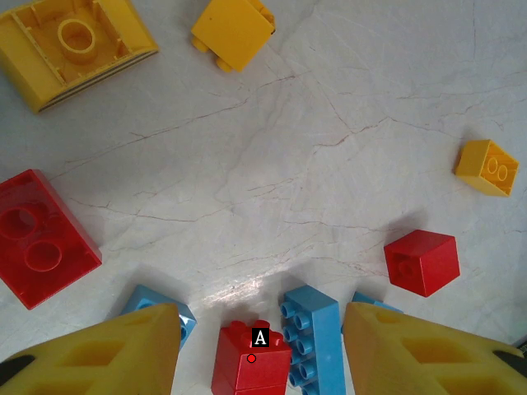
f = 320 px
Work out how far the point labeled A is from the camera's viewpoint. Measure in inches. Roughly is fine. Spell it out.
Seven inches
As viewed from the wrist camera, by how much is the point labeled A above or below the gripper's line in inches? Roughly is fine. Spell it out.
Down: three inches
